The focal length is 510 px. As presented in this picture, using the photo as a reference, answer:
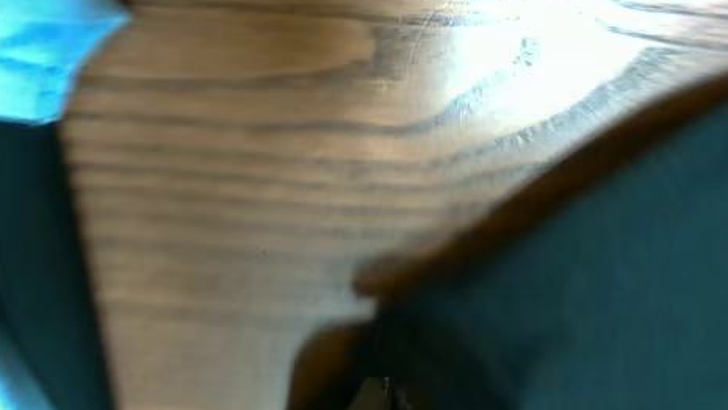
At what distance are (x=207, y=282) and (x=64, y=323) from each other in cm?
4.4

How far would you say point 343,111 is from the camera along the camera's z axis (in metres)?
0.131

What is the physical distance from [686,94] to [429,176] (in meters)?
0.067

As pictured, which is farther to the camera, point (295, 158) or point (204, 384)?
point (204, 384)

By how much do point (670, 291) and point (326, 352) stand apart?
0.338ft

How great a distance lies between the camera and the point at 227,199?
0.141 metres

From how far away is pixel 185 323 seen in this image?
155 millimetres

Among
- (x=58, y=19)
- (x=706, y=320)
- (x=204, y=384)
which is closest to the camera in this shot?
(x=58, y=19)

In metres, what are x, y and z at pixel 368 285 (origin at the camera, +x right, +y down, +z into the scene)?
(0.001, 0.023, 0.147)

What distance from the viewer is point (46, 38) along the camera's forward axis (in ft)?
0.388

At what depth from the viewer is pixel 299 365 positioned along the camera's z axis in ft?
0.518

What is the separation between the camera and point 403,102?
0.129 m

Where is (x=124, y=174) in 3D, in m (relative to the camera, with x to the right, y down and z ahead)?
(-0.064, -0.008, 0.141)

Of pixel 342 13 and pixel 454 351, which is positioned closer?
pixel 342 13

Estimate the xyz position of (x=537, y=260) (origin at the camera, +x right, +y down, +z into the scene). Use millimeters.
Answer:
(49, 16, 140)

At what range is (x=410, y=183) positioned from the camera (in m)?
0.136

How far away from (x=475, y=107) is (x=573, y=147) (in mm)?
28

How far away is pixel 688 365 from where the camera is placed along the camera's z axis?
14.7 centimetres

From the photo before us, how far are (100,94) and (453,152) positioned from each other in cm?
9.1

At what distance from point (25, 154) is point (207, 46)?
0.055 m

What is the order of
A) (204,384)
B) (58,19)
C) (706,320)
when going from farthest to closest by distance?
(204,384) > (706,320) > (58,19)

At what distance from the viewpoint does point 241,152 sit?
136 millimetres

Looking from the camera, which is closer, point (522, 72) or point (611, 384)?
point (522, 72)
